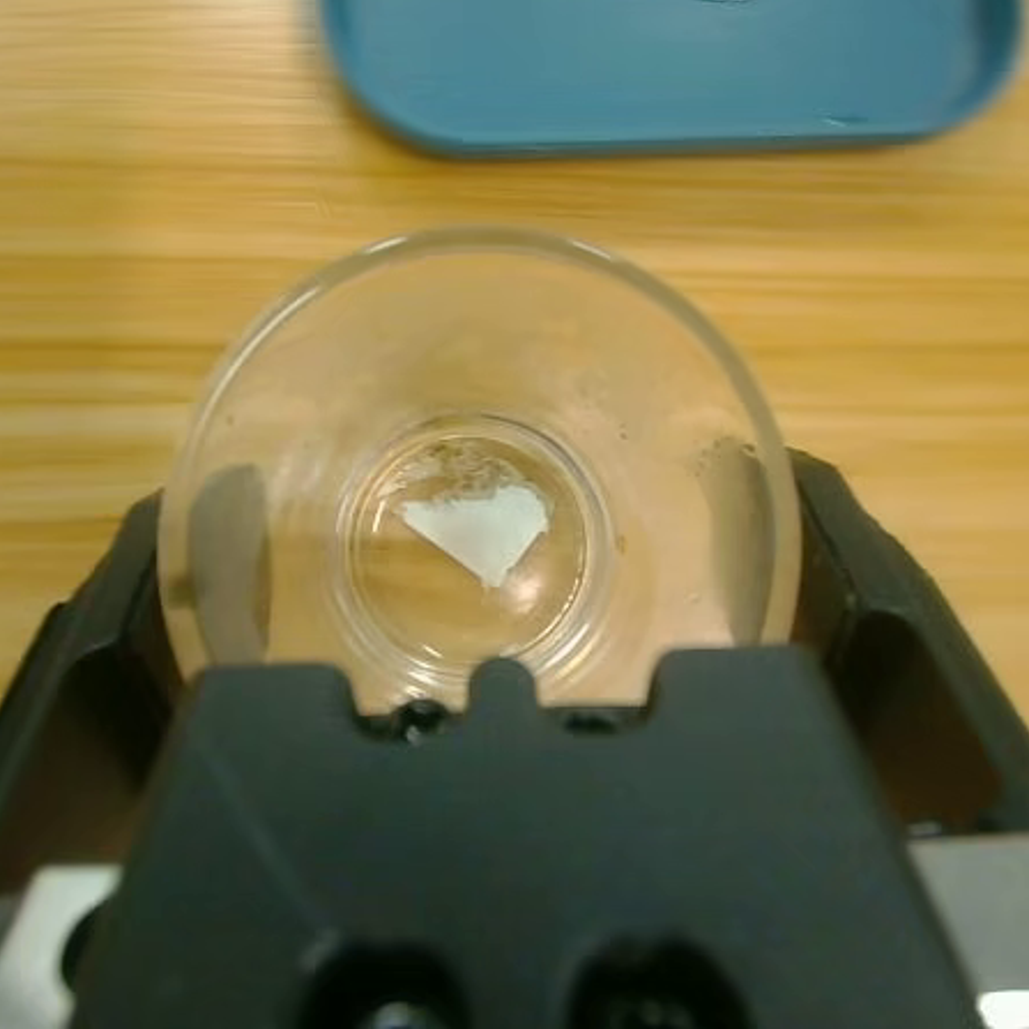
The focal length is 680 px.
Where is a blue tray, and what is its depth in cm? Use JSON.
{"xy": [479, 37], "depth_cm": 16.2}
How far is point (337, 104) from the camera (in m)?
0.161
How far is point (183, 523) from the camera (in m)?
0.096
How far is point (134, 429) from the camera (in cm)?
15.5
